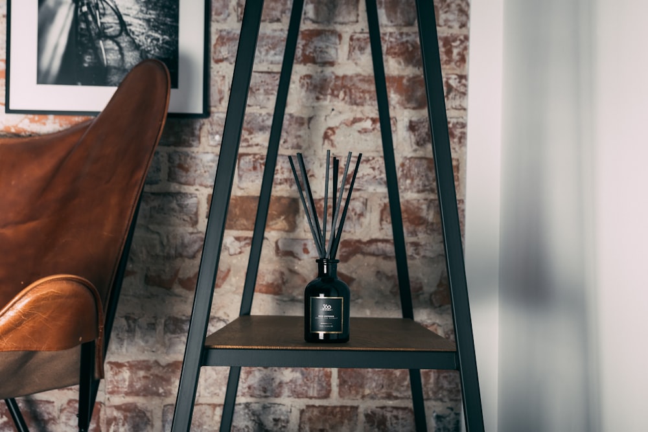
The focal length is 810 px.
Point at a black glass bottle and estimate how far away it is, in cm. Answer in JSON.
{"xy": [326, 306], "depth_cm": 109.2}
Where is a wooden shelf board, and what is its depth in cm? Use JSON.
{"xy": [358, 335], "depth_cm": 117.2}
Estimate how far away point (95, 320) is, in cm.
110.0
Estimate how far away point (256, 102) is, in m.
1.509
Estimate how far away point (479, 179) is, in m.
1.481
